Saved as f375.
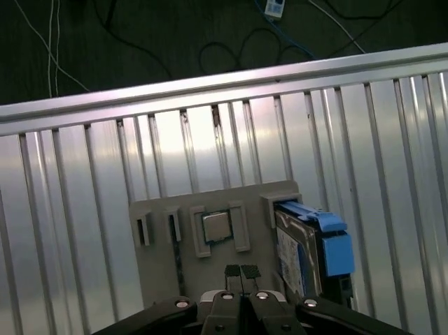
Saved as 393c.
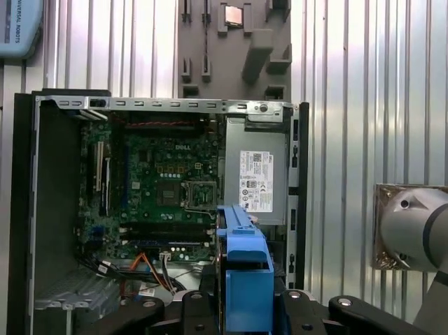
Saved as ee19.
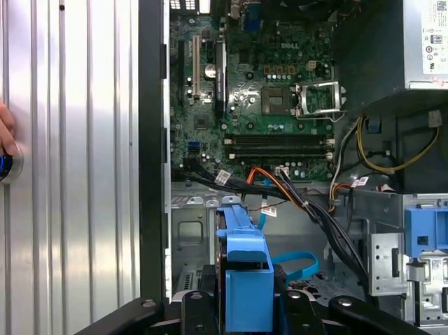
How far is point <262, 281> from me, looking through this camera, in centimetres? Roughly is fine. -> 12 centimetres
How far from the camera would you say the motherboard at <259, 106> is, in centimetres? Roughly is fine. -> 41 centimetres
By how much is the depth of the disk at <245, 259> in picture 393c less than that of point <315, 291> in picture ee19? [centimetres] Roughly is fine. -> 25 centimetres
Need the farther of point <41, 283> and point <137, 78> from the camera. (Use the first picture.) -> point <137, 78>
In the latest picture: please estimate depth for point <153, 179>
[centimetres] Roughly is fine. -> 24 centimetres
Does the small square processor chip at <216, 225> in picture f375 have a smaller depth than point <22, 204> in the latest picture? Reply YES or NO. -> YES
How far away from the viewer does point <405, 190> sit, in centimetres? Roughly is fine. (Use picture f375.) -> 36 centimetres
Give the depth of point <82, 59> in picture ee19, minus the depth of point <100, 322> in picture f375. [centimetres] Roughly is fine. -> 7 centimetres
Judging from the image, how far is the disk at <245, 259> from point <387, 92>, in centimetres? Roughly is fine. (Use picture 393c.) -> 54 centimetres
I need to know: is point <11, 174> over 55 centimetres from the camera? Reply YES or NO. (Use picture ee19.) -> NO
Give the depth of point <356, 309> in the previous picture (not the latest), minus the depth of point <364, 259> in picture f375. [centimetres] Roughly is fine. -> -25 centimetres
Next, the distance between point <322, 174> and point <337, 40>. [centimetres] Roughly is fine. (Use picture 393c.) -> 26 centimetres
